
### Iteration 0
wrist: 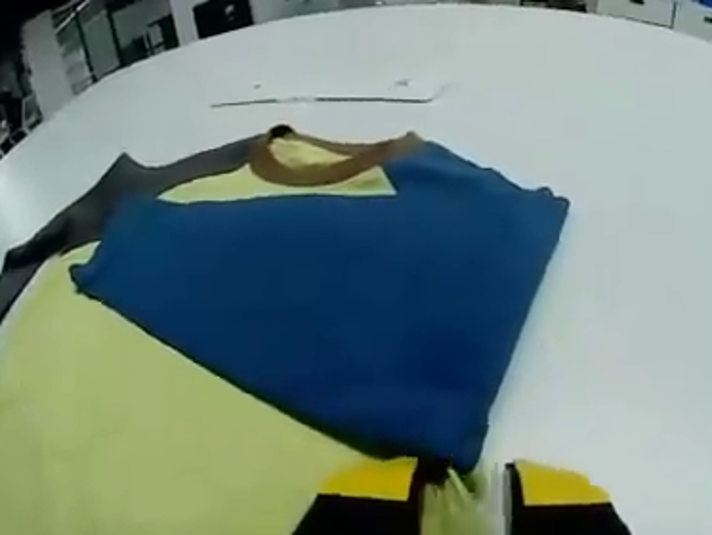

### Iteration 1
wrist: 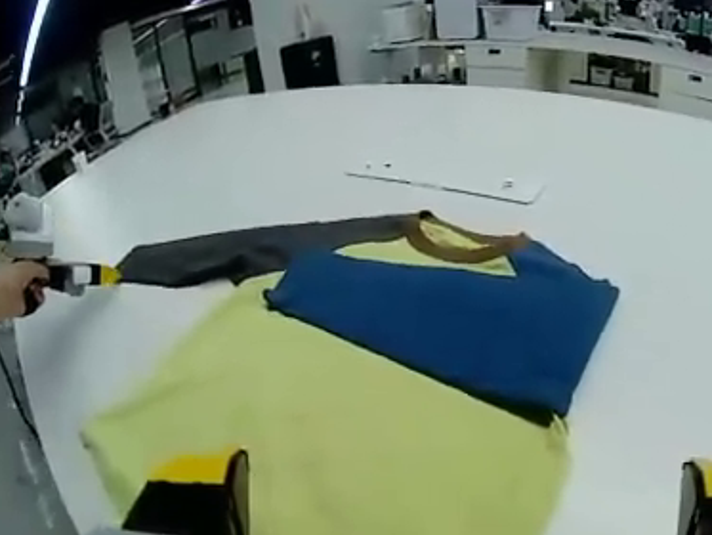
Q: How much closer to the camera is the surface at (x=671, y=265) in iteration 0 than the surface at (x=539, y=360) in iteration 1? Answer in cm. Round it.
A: 11 centimeters
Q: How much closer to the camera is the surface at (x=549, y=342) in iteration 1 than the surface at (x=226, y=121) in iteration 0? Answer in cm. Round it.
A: 14 centimeters
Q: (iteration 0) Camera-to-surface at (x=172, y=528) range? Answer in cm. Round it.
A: 12 centimeters
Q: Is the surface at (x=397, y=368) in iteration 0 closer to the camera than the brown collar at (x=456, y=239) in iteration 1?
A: yes
